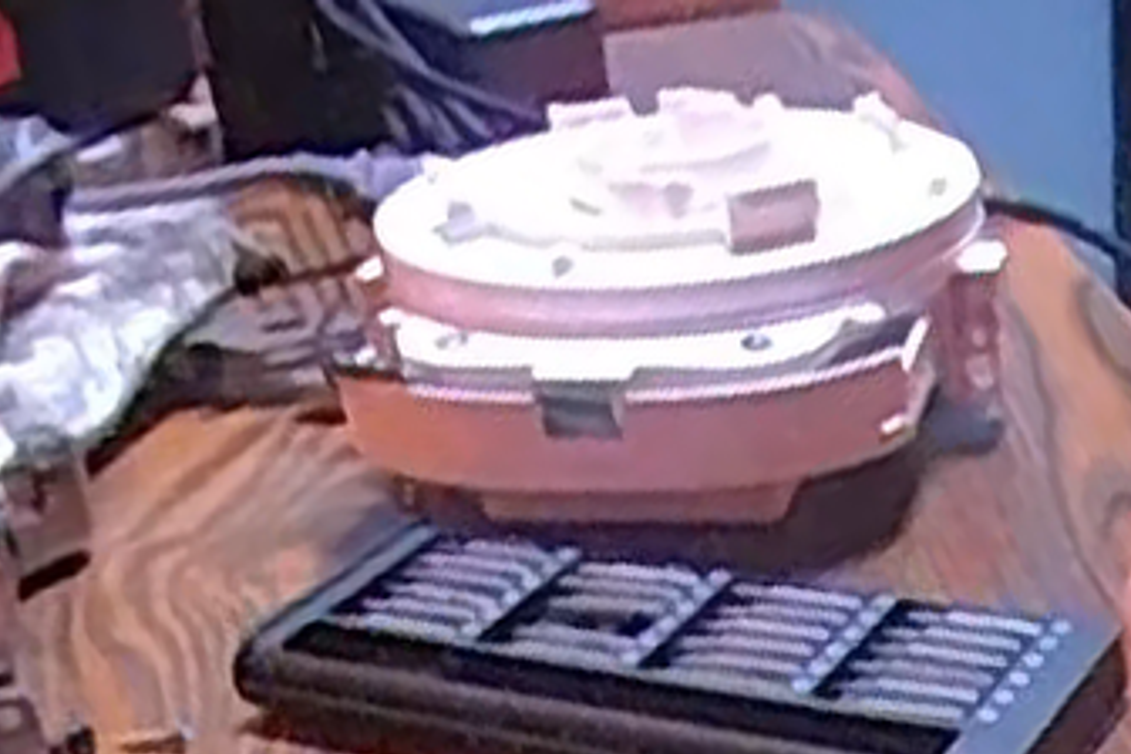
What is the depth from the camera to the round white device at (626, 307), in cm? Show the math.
Edges: (331, 366), (996, 366)
Real size across the line of sight ~ 15.4 cm
Size in the image = 996 - 331 = 665 px
Focal length ~ 2320 px
Depth = focal length * real size / size in the image = 2320 * 15.4 / 665 = 53.7 cm
